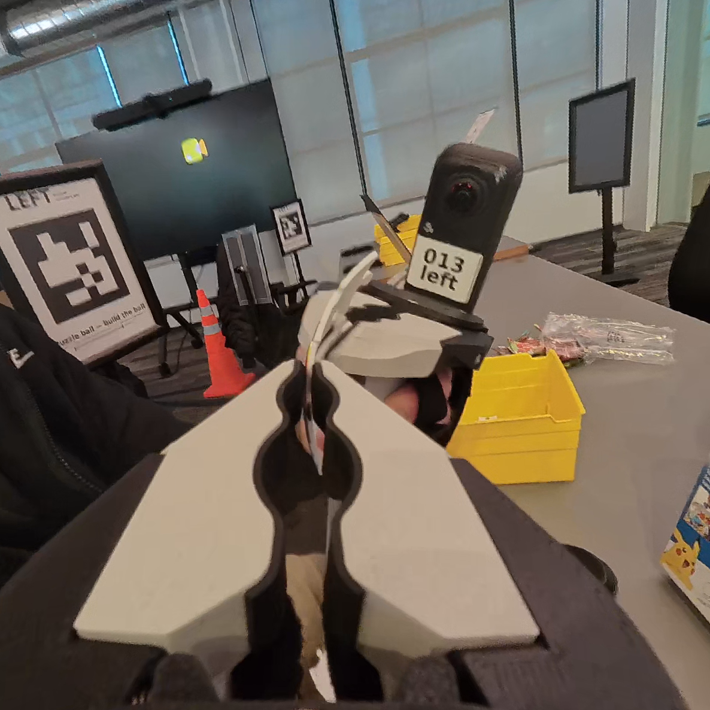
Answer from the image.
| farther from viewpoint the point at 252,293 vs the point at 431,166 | The point at 431,166 |
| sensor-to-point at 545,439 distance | 60.0 cm |
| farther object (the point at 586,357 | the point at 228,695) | The point at 586,357 |
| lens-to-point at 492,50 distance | 495.3 cm |
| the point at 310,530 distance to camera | 66.5 cm |
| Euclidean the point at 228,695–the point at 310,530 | 33.1 cm |
